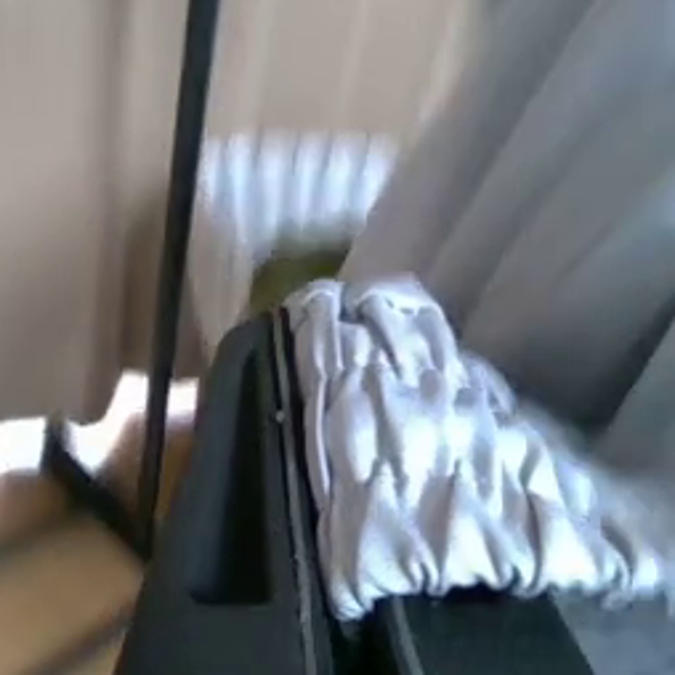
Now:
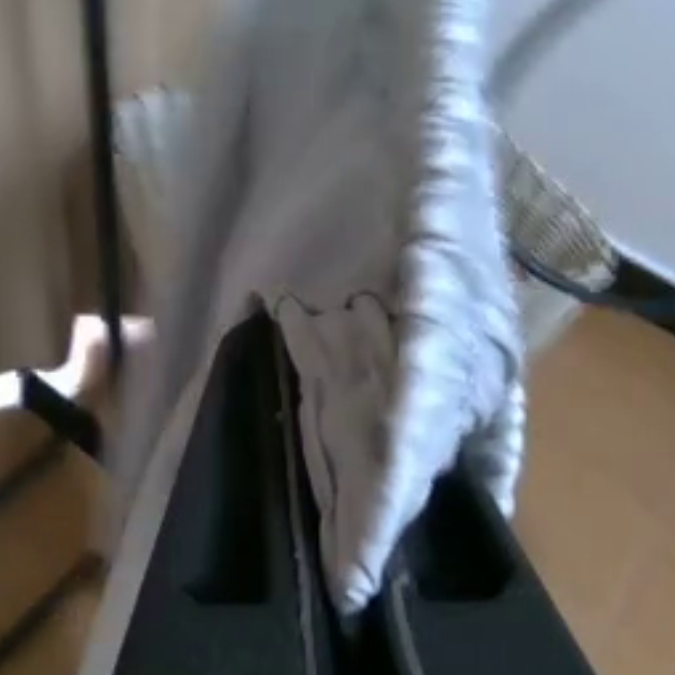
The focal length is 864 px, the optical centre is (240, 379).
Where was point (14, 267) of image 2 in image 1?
[64, 306]
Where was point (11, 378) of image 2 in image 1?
[38, 431]
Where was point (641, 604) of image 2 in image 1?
out of view
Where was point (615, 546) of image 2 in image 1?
out of view
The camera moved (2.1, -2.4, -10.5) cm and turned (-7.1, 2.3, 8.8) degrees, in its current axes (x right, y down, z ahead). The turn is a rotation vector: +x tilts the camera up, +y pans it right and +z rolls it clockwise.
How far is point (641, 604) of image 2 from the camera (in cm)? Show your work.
In image 1: out of view, so can't triangulate
Estimated depth ~ 112.1 cm
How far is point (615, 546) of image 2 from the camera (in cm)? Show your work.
In image 1: out of view, so can't triangulate
Estimated depth ~ 117.6 cm
